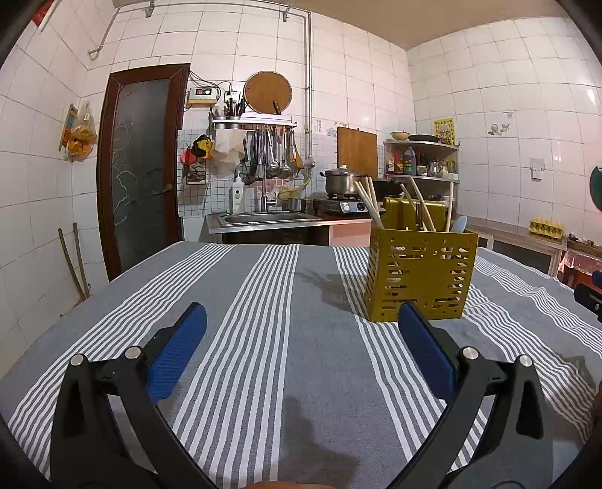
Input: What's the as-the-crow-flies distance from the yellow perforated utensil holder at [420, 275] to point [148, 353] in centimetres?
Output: ~29.8 centimetres.
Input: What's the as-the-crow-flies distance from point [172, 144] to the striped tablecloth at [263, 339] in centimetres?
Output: ~150.0 centimetres.
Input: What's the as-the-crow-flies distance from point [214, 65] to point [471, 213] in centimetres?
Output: ~244.3 centimetres.
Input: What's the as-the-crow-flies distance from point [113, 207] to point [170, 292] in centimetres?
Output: ~139.5 centimetres.
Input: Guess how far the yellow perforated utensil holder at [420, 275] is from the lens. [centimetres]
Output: ~27.4 centimetres.
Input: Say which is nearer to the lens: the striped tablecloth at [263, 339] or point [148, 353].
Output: Point [148, 353].
